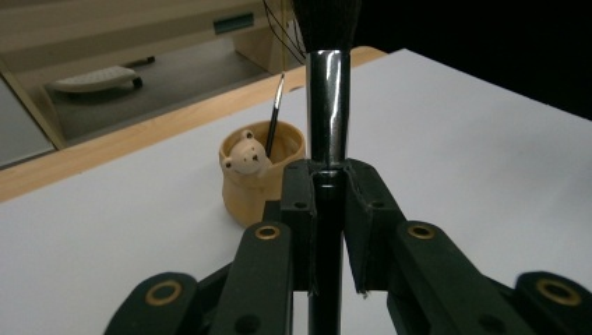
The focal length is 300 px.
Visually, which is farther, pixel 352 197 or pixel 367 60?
pixel 367 60

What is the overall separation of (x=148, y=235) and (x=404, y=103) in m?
0.387

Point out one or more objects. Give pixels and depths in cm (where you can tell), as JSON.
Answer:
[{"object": "thin paintbrush", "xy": [277, 105]}, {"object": "silver ferrule", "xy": [328, 105], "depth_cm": 8.1}]

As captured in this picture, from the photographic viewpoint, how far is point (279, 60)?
1.732m

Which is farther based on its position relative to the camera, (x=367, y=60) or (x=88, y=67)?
(x=88, y=67)

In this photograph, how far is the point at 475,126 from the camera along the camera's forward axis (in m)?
0.420

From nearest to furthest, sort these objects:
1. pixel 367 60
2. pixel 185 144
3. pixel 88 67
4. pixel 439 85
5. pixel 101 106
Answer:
1. pixel 185 144
2. pixel 439 85
3. pixel 367 60
4. pixel 88 67
5. pixel 101 106

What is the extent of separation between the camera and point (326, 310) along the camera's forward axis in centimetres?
9.1

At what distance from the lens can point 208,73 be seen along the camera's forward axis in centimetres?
188.5

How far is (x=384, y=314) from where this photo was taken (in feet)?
0.773

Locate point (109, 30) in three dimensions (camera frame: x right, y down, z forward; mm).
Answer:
(-728, -536, 1171)

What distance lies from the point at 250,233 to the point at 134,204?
303mm

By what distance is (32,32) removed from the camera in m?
1.044

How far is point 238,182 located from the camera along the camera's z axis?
25.5 centimetres

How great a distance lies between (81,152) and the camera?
0.413 metres

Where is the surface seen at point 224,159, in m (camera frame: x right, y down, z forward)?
(-0.061, -0.006, 0.256)

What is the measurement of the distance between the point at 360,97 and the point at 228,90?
1383 mm

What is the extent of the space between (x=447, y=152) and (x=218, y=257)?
0.296 m
